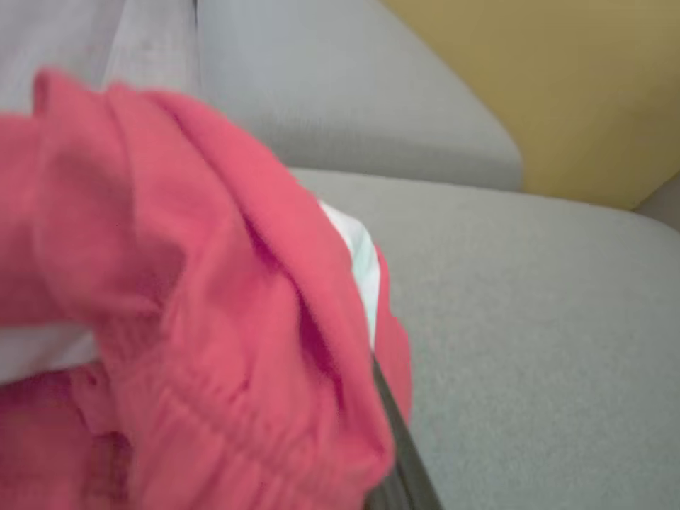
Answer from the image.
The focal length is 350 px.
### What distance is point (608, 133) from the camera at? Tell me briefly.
It's roughly 64.2 centimetres from the lens.

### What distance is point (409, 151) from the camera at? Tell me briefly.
It's roughly 59.3 centimetres from the lens.

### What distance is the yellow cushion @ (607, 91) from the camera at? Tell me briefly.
It's roughly 62.7 centimetres from the lens.

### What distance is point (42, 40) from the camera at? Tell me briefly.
It's roughly 98.3 centimetres from the lens.

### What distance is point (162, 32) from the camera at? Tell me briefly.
It's roughly 128.6 centimetres from the lens.

